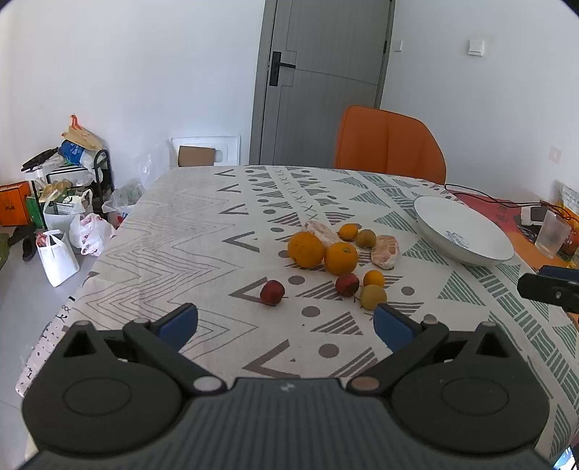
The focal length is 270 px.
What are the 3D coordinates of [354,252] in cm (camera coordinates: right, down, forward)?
(7.6, 1.2, 29.6)

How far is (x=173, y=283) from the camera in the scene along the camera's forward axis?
0.259m

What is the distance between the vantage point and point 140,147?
4.979ft

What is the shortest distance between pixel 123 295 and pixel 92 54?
185.9 centimetres

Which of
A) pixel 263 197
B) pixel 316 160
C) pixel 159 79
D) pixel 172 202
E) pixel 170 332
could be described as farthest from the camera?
pixel 316 160

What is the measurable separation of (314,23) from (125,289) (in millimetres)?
1811

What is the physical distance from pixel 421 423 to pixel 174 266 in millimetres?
283

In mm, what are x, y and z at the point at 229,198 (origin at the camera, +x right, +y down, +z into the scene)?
(-95, -71, 433)

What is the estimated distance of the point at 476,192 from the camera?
0.737 metres

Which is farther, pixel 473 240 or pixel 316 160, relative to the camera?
pixel 316 160

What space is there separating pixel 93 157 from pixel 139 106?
0.435m

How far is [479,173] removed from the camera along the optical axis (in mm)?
949

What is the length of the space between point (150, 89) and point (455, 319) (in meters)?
1.833

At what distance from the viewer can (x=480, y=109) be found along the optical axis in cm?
86.3

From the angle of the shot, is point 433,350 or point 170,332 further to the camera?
point 170,332

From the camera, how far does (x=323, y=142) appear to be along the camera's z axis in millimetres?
1764

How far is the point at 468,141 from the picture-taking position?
38.65 inches

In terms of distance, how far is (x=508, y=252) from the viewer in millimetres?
336

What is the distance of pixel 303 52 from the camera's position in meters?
1.394

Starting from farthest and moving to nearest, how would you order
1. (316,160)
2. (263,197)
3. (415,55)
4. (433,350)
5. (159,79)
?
(316,160)
(159,79)
(415,55)
(263,197)
(433,350)

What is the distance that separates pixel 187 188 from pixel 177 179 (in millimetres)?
60

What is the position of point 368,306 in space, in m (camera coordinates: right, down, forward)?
(0.082, 0.065, 0.257)

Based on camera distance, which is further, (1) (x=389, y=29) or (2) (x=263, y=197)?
(1) (x=389, y=29)
